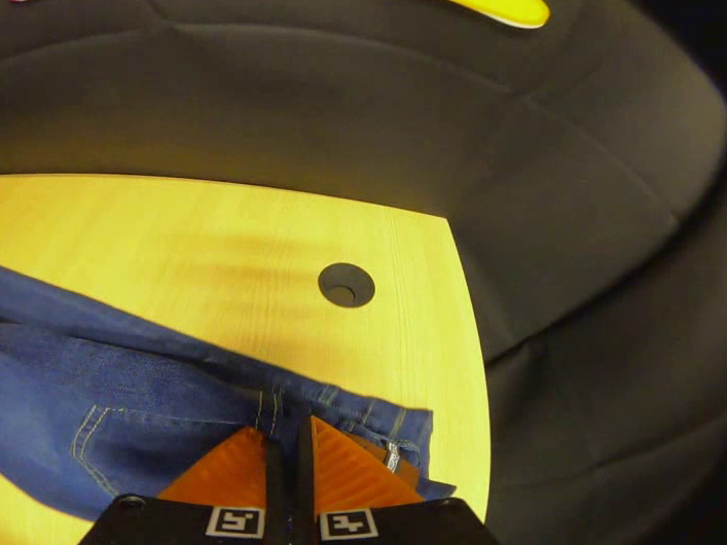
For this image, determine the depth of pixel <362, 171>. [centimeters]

33.5 centimeters.

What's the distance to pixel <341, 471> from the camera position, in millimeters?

92 millimeters.

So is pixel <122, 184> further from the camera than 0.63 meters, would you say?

No.

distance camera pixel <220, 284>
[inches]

10.1 inches.

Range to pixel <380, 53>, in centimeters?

22.0 centimeters.

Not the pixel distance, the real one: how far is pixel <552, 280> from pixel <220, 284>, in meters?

0.407 meters.

